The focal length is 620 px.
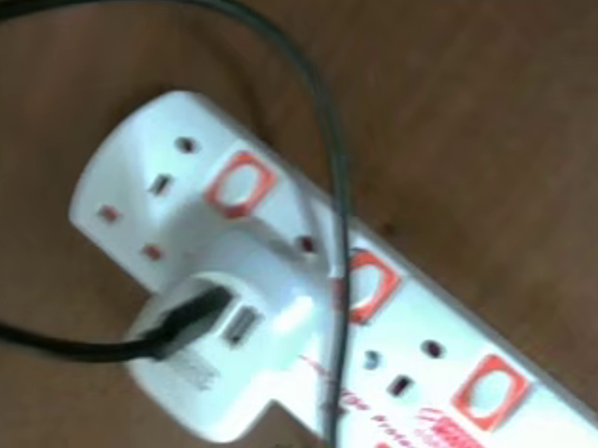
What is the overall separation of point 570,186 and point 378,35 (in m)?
0.084

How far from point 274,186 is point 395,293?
5.4 cm

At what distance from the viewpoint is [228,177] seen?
0.214 m

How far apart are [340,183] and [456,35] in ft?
0.210

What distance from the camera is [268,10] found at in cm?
23.1

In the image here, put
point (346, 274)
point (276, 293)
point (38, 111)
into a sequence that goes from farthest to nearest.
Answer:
point (38, 111), point (346, 274), point (276, 293)

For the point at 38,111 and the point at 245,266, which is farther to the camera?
the point at 38,111

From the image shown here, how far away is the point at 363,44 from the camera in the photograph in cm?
22.2

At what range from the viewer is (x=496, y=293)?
0.216 m

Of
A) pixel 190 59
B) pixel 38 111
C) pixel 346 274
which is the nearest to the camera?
pixel 346 274

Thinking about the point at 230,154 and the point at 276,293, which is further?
the point at 230,154

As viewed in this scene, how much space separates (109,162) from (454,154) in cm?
12.4

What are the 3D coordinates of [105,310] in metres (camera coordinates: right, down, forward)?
(-0.084, 0.038, 0.268)

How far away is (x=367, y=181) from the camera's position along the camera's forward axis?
226mm

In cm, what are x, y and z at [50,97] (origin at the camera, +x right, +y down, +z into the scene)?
(-10.5, -5.3, 26.3)

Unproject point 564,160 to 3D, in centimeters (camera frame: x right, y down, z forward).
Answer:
(8.9, -2.1, 20.6)

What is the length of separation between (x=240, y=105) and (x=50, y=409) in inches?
6.61

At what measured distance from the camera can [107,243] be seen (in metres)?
0.230

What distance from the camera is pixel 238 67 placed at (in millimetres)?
236

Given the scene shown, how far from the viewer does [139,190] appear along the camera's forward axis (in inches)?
8.75

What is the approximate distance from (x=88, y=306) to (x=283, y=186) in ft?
0.380

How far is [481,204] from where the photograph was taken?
215mm
